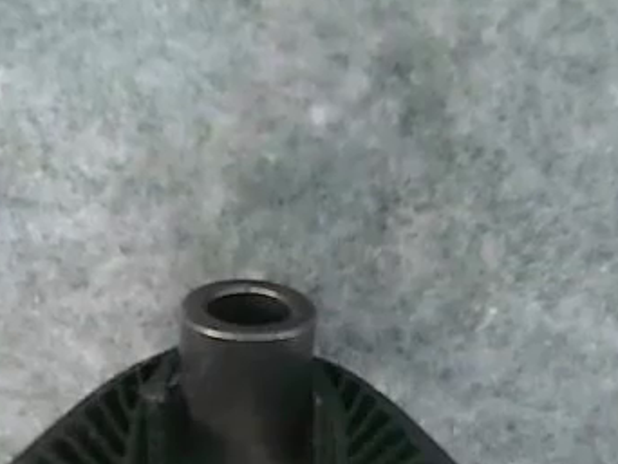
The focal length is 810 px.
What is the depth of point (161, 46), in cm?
12.1
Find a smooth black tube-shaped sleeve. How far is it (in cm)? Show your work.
Position in the image: (246, 329)
Opposite edges: (189, 413), (308, 419)
Size in pixels = √((308 - 189)² + (419 - 413)²) = 119 px
Physical size ≈ 1.6 cm
Distance from the camera = focal length · physical size / size in pixels = 810 · 1.6 / 119 = 10.9 cm
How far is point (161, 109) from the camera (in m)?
0.12
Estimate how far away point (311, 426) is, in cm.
11.6
